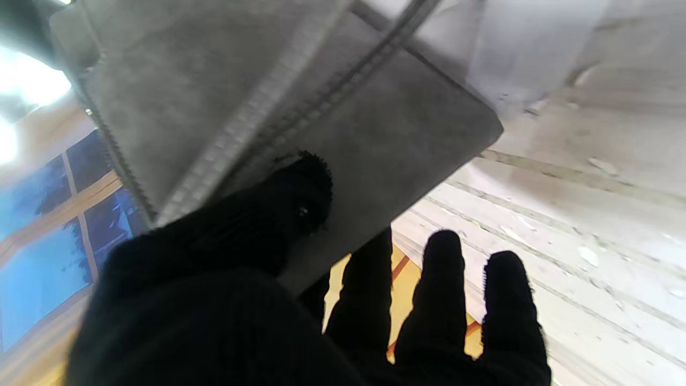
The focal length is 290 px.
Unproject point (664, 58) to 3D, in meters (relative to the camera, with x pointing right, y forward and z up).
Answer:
(0.102, 0.090, 0.043)

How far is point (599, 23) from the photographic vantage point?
0.319ft

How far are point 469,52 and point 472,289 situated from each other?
34.6 cm

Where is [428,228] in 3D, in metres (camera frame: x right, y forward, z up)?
(0.112, 0.377, -0.042)

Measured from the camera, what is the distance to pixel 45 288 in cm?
60.8

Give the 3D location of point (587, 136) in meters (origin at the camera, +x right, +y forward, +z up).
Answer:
(0.108, 0.127, 0.026)

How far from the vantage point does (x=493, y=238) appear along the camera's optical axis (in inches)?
10.28

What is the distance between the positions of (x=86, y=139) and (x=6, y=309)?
20.82 inches

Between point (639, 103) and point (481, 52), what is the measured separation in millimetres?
65

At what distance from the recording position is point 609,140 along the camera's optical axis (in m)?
0.120

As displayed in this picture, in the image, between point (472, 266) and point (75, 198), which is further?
point (75, 198)

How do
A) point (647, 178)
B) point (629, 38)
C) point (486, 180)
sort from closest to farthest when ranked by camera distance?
point (629, 38)
point (647, 178)
point (486, 180)

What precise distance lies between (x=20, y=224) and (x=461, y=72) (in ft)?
3.617

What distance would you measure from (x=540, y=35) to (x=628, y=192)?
0.267 ft

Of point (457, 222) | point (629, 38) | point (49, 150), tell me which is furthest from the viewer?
point (49, 150)

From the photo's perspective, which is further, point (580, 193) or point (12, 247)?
point (12, 247)

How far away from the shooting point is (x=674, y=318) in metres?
0.160

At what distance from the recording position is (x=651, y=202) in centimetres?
12.4

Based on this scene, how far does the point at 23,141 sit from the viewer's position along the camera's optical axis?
3.179ft

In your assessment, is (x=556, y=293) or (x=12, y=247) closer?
(x=556, y=293)

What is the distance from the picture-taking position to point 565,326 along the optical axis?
0.264 metres

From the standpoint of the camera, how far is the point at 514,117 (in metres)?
0.152

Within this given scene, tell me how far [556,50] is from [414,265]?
48.4 centimetres
